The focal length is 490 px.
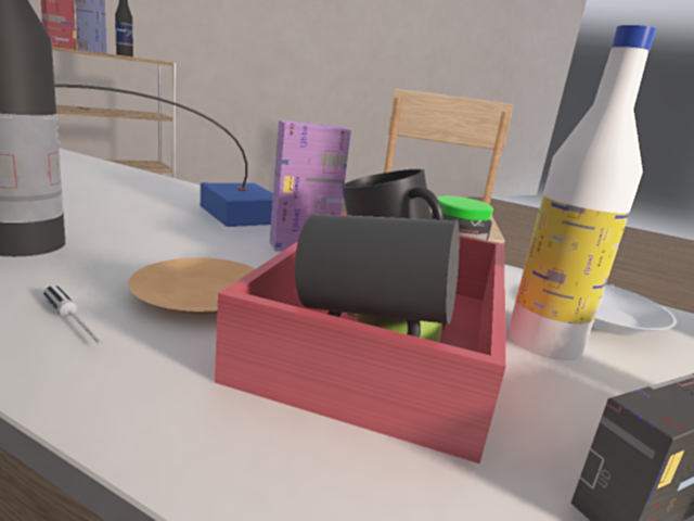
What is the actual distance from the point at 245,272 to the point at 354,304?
0.804ft

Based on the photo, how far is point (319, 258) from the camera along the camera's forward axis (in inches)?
13.14

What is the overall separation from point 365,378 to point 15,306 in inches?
13.19

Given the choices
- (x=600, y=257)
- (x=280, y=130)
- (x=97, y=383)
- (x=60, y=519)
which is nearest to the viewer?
(x=97, y=383)

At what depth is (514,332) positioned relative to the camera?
50.0 cm

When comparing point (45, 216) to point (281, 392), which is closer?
point (281, 392)

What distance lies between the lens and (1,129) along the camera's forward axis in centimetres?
49.9

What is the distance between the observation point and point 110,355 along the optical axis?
0.388 m

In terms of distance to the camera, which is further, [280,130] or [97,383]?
[280,130]

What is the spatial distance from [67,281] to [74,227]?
0.191 metres

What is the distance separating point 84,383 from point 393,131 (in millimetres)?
1572

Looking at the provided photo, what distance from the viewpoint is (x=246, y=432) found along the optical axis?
324 millimetres

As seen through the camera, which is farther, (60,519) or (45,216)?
(60,519)

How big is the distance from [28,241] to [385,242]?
1.453ft

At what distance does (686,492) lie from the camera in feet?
0.926

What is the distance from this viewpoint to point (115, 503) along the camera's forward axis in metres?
0.271

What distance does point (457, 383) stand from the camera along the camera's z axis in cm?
31.2

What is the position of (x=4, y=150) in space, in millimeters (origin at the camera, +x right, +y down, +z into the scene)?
(-356, -115, 506)

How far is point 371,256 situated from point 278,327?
0.083 meters

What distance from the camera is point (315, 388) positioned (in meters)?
0.345

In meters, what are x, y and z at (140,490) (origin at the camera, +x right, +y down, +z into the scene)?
(-0.115, 0.127, 0.270)

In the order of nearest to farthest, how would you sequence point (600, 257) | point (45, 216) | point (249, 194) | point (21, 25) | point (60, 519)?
point (600, 257) → point (21, 25) → point (45, 216) → point (249, 194) → point (60, 519)

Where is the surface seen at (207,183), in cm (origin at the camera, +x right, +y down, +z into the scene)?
(-23.5, -12.9, 82.2)
